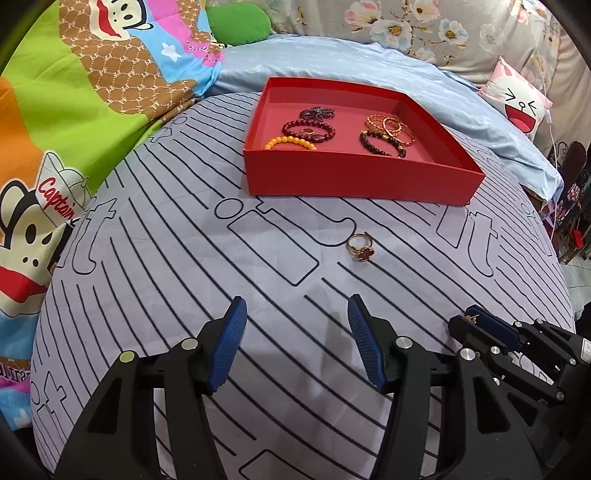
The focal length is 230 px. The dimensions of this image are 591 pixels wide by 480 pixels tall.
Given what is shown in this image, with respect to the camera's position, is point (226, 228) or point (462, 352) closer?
point (462, 352)

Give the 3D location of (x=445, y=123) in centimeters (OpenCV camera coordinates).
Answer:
(34.2, -26.7, 38.6)

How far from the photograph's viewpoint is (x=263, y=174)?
7.03 inches

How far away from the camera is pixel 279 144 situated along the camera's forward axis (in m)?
0.25

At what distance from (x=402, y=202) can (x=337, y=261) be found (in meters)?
0.10

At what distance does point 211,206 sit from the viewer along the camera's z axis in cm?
19.3

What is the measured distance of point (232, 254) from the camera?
0.543ft

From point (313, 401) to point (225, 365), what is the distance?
0.222 feet

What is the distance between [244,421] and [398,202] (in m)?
0.22

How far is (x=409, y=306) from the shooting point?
14.7 centimetres

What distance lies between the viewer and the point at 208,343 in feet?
0.26

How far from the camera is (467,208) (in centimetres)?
21.1

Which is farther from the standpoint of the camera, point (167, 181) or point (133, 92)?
point (133, 92)

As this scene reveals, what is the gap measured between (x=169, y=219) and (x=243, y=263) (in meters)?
0.09

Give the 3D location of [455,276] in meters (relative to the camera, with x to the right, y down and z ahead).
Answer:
(0.139, 0.032, 0.161)

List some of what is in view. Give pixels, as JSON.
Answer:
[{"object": "gold ring", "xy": [360, 246]}]

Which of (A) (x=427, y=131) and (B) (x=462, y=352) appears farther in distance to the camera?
(A) (x=427, y=131)

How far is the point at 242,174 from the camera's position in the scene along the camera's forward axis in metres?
0.22
